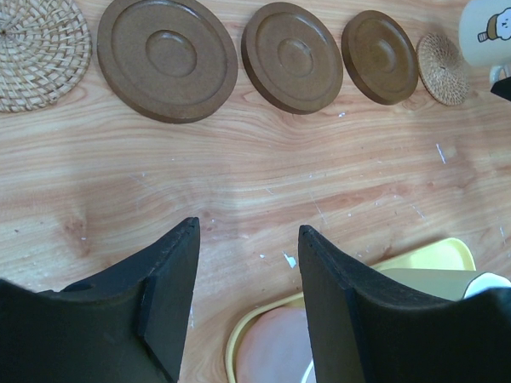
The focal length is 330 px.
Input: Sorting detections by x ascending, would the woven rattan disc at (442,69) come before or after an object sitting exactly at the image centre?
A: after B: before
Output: A
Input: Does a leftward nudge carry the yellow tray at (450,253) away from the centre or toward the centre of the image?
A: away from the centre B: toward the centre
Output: B
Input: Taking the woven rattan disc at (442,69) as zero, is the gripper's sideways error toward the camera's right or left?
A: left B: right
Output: A
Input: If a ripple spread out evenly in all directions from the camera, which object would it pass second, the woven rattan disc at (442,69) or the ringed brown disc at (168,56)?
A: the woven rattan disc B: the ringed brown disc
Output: A
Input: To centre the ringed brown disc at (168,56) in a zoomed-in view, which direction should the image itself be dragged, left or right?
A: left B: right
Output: B
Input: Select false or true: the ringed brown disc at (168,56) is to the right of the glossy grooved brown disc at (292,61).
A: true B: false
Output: B
